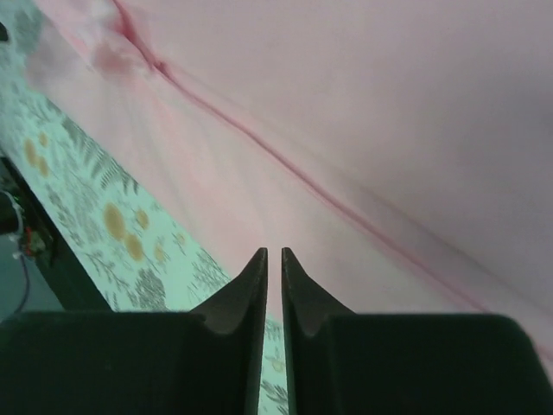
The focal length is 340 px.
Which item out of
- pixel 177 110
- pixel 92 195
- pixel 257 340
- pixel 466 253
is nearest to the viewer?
pixel 257 340

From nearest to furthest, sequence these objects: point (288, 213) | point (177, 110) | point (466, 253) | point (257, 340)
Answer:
point (257, 340), point (466, 253), point (288, 213), point (177, 110)

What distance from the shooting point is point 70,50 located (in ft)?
1.134

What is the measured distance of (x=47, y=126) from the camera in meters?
0.414

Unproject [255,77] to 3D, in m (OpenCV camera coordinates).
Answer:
(-0.014, -0.085, 0.215)

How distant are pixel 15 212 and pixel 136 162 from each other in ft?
1.011

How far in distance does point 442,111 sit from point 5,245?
754mm

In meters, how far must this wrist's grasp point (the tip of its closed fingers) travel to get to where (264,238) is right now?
0.088

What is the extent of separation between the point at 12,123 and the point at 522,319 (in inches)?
24.34

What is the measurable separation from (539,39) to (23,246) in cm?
68.1

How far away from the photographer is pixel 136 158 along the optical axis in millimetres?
312

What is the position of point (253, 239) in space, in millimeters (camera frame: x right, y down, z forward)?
(-17, 20, 245)

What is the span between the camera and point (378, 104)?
0.173 metres

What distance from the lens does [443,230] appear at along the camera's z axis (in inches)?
6.57

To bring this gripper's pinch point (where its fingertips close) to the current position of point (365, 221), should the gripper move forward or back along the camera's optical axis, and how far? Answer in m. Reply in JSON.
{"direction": "forward", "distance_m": 0.041}

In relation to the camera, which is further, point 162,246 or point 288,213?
point 162,246

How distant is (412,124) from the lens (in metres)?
0.165

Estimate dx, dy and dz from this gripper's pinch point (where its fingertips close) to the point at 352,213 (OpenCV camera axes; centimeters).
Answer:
(4.5, -1.8, 4.5)

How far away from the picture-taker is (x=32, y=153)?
0.462m

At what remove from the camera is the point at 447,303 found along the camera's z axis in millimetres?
173

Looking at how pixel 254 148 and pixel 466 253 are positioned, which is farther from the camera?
pixel 254 148

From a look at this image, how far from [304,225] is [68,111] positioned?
31.8 centimetres

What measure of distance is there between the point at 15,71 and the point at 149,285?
34.7 centimetres

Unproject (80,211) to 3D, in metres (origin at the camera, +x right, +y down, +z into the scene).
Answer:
(-0.236, 0.000, 0.406)

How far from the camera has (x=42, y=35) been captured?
0.374m

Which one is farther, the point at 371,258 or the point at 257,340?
the point at 371,258

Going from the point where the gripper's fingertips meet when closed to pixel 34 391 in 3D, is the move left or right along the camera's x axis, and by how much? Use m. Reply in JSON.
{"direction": "left", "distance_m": 0.020}
